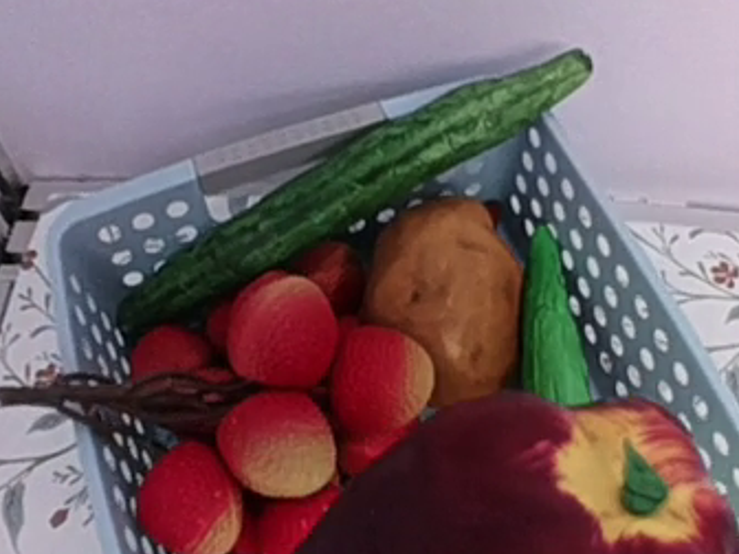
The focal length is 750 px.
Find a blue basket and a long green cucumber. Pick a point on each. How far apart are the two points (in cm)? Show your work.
Blue basket: at (115, 234), depth ≈ 27.4 cm
Long green cucumber: at (372, 172), depth ≈ 28.1 cm
Offset in the image plane ≈ 10.7 cm
Depth offset = 28.1 - 27.4 = 0.7 cm
Total distance = sqrt(offset in the image plane^2 + depth offset^2) = sqrt(10.7^2 + 0.7^2) = 10.7 cm
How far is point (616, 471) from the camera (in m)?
0.09
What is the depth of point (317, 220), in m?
0.28
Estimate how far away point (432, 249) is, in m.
0.29
